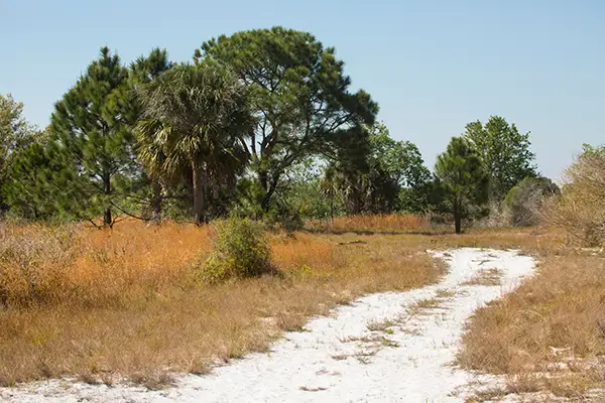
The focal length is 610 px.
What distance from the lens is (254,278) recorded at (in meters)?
13.4

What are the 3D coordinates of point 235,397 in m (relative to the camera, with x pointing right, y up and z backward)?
(-0.68, -1.98, -6.11)

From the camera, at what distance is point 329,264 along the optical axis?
53.6ft

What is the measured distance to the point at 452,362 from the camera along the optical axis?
23.3ft

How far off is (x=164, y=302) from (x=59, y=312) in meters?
1.77

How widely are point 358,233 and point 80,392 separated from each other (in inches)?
1096

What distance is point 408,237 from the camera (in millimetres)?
28719

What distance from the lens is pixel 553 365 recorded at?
6.47 metres

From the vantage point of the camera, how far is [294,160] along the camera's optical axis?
3919 centimetres

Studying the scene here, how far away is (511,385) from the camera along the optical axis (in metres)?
5.71

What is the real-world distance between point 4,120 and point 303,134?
2325cm

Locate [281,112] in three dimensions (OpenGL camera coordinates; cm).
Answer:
(-118, 508, -3447)

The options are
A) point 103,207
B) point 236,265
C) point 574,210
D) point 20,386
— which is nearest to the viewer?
point 20,386

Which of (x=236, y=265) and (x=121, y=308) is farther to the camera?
(x=236, y=265)

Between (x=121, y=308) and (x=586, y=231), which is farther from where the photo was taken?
(x=586, y=231)

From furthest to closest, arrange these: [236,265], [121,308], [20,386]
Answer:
[236,265] → [121,308] → [20,386]

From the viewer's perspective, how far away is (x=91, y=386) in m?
6.00

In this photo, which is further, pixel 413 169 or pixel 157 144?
pixel 413 169

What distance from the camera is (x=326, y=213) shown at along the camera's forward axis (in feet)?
151

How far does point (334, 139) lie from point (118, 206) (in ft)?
44.7

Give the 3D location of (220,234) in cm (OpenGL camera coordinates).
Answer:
(-194, -77, -1429)

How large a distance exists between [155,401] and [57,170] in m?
25.3

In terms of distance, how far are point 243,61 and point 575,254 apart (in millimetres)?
23177
